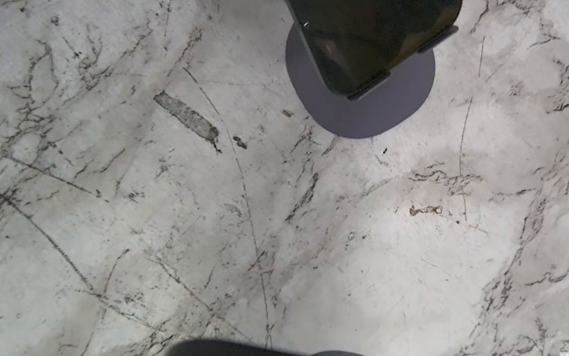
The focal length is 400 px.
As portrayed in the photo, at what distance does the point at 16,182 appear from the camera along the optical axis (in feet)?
0.859

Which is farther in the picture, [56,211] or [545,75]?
[56,211]

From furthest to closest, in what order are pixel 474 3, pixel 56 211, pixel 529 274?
pixel 56 211, pixel 474 3, pixel 529 274

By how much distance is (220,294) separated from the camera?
233 millimetres

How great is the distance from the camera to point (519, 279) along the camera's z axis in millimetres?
202

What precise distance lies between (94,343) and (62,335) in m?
0.017

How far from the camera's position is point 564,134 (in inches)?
8.23

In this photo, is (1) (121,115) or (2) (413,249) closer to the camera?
(2) (413,249)

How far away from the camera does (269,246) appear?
231 mm

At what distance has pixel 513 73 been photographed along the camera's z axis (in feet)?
0.721

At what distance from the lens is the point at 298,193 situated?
0.233 m

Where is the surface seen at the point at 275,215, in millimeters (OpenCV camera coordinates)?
(-3, 20, 233)

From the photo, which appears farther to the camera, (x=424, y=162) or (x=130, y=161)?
(x=130, y=161)

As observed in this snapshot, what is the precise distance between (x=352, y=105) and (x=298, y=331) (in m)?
0.125

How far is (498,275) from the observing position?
205 millimetres

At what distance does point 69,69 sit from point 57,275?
10.9 centimetres

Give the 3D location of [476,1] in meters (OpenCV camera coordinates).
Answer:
(0.119, -0.102, 0.230)

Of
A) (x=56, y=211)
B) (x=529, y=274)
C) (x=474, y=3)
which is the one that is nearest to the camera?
(x=529, y=274)

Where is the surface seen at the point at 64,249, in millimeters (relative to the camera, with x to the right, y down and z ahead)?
(-116, 38, 251)

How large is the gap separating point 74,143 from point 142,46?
0.212 ft

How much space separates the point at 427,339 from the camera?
207 millimetres

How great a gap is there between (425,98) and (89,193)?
0.198m
